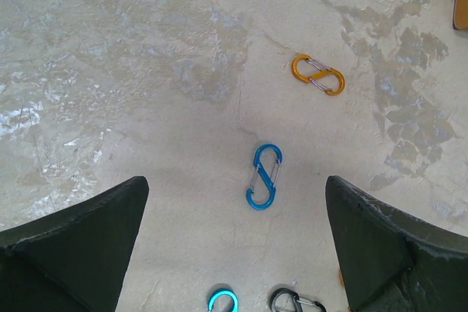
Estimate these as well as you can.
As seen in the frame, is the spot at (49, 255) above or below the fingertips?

below

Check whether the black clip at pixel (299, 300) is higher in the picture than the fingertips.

no

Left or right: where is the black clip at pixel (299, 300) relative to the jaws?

right

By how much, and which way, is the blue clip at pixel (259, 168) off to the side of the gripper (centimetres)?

right 1.4

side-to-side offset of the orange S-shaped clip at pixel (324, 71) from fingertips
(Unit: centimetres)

right 7.1

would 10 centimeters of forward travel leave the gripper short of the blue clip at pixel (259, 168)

no

